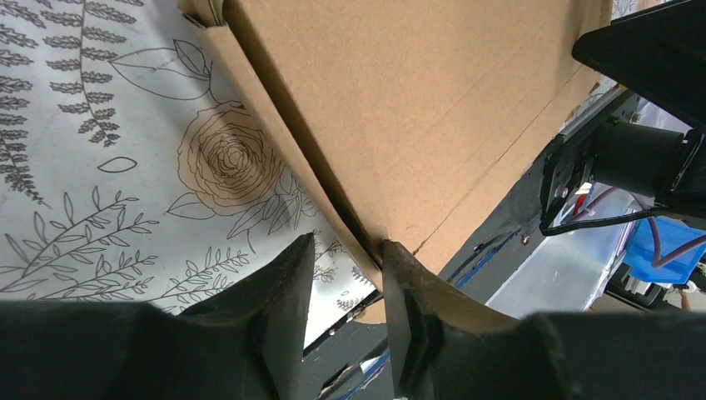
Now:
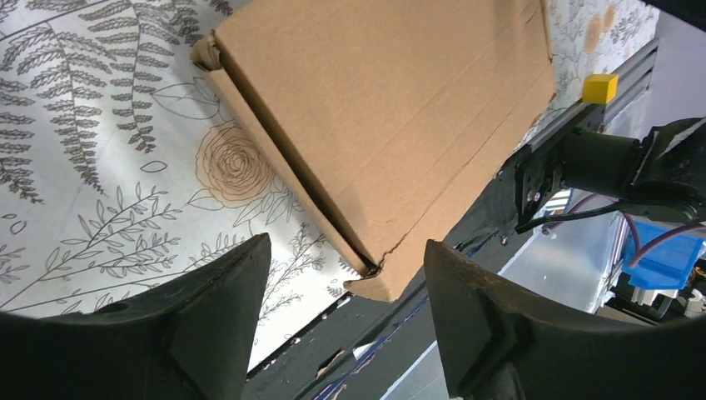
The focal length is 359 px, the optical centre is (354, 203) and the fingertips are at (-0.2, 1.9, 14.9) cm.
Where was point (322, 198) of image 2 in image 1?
[342, 201]
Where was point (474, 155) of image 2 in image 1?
[507, 151]
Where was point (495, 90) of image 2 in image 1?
[540, 76]
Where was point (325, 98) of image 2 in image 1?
[360, 78]
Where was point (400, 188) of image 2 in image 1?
[427, 190]
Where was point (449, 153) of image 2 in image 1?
[483, 149]
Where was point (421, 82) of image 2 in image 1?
[468, 63]
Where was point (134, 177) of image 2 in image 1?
[89, 179]
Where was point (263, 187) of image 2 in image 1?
[267, 188]
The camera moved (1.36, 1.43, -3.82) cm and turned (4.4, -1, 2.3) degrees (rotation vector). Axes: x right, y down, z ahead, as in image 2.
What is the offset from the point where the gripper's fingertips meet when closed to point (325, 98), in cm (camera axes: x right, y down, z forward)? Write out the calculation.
Same point in image 1: (360, 78)
Lens distortion: small
With the camera's turn undone = (360, 78) rotated by (-4.4, 1, -2.3) degrees = (362, 108)
Disparity in x = 362 − 325 = 37 px
Pixels from centre = 362 − 354 = 8 px
Depth = (focal length × move right − pixels from centre × move ahead) / disparity = (359 × 1.36 − 8 × (-3.82)) / 37 = (488.24 − (-30.56)) / 37 = 518.8 / 37 = 14.0 cm
Right of the camera = (x − centre x) × depth / focal length = (325 − 354) × 14.0 / 359 = -1.1 cm
Down from the camera = (y − centre y) × depth / focal length = (98 − 203) × 14.0 / 359 = -4.1 cm
From the fingertips = (right, down, depth) − fingertips = (-1.1, -4.1, 14.0) − (-0.2, 1.9, 14.9) = (-0.9, -6.0, -0.9) cm
Between the fingers? no
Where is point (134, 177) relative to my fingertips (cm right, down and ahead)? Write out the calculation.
Same point in image 1: (89, 179)
Lens distortion: small
With the camera's turn undone = (89, 179) rotated by (-4.4, 1, -2.3) degrees = (99, 217)
Disparity in y = 217 − 177 = 40 px
Pixels from centre = 217 − 203 = 14 px
Depth = (focal length × move down − pixels from centre × move ahead) / disparity = (359 × 1.43 − 14 × (-3.82)) / 40 = (513.37 − (-53.48)) / 40 = 566.85 / 40 = 14.2 cm
Right of the camera = (x − centre x) × depth / focal length = (134 − 354) × 14.2 / 359 = -8.7 cm
Down from the camera = (y − centre y) × depth / focal length = (177 − 203) × 14.2 / 359 = -1.0 cm
From the fingertips = (right, down, depth) − fingertips = (-8.7, -1.0, 14.2) − (-0.2, 1.9, 14.9) = (-8.5, -2.9, -0.7) cm
Between the fingers? no
